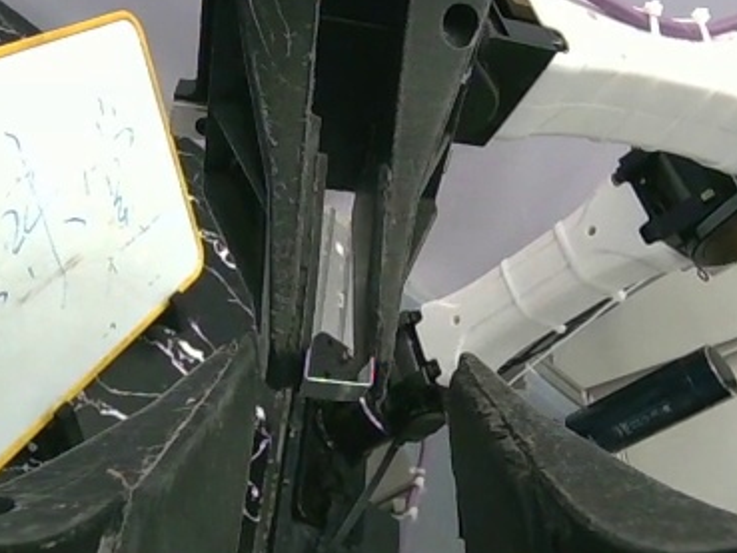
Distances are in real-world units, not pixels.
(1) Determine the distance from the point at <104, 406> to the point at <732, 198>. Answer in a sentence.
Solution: The point at <732, 198> lies at a distance from the point at <104, 406> of about 42.1 centimetres.
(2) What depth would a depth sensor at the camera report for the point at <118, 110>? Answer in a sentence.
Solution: The point at <118, 110> has a depth from the camera of 54.2 centimetres.
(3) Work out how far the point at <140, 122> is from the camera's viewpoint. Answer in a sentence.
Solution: The estimated depth of the point at <140, 122> from the camera is 56.5 centimetres.
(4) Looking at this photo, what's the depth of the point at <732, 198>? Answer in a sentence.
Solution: The point at <732, 198> appears at a camera distance of 44.5 centimetres.
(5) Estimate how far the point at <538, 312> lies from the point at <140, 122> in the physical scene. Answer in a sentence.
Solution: Measured in 3D, the distance from the point at <140, 122> to the point at <538, 312> is 31.5 centimetres.
